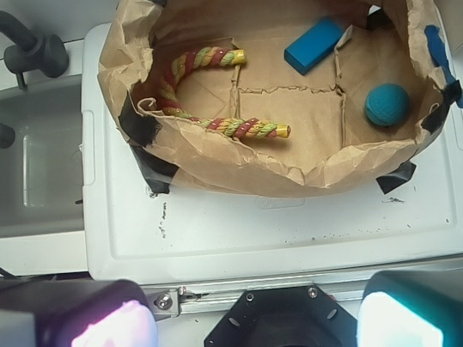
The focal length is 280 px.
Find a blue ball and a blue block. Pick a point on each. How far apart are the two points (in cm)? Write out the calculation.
Blue ball: pixel (386, 102), depth ≈ 25.8 cm
Blue block: pixel (316, 43), depth ≈ 27.9 cm
Offset across the image ≈ 9.0 cm
Depth offset = 27.9 - 25.8 = 2.1 cm
Distance = √(offset across the image² + depth offset²) = √(9.0² + 2.1²) = 9.2 cm
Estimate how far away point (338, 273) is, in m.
0.270
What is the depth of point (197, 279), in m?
0.273
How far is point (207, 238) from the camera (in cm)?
27.7
